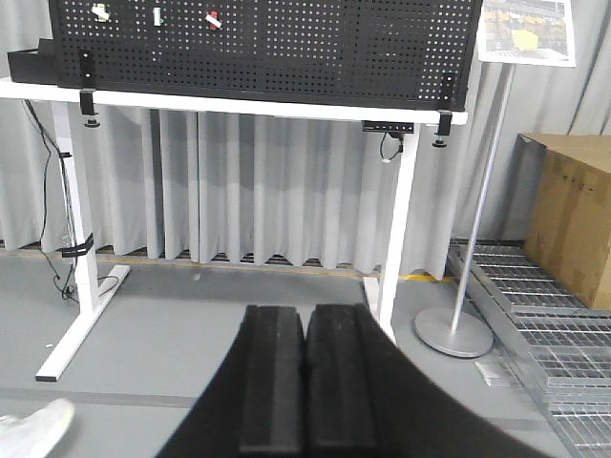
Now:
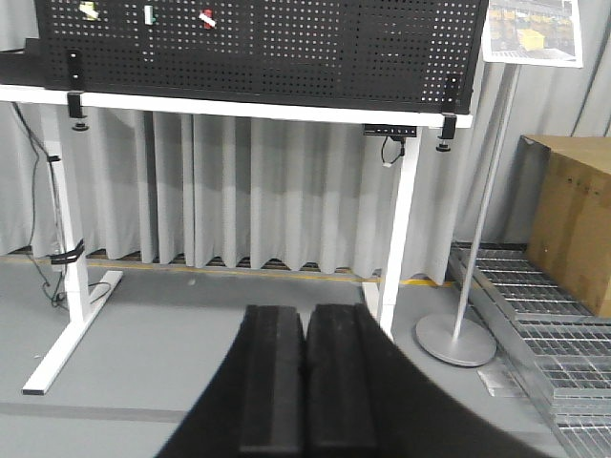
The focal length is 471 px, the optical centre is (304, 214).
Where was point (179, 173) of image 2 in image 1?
[185, 170]
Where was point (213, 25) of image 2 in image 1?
[219, 26]
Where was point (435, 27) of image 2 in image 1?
[431, 27]
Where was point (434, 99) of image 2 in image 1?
[431, 97]
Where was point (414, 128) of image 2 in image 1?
[412, 125]
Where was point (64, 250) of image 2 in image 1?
[74, 243]
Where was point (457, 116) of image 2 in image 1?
[453, 113]
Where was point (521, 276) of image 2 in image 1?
[518, 270]
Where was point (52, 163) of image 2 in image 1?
[63, 159]
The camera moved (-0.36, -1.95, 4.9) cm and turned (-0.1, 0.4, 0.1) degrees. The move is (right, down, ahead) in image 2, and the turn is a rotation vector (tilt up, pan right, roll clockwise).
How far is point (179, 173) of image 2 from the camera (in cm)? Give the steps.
Match in image 1: (185, 170)
Lens distortion: small
With the camera's turn undone = (185, 170) rotated by (0.1, -0.4, -0.1) degrees = (181, 169)
Parallax in y = 169 - 173 = -4 px, too small to triangulate
Depth: about 188.6 cm
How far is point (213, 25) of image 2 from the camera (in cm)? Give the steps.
Match in image 1: (219, 26)
Lens distortion: small
With the camera's turn undone = (219, 26) rotated by (0.1, -0.4, -0.1) degrees = (215, 25)
Parallax in x = 215 - 213 = 2 px, too small to triangulate
Depth: about 103.7 cm
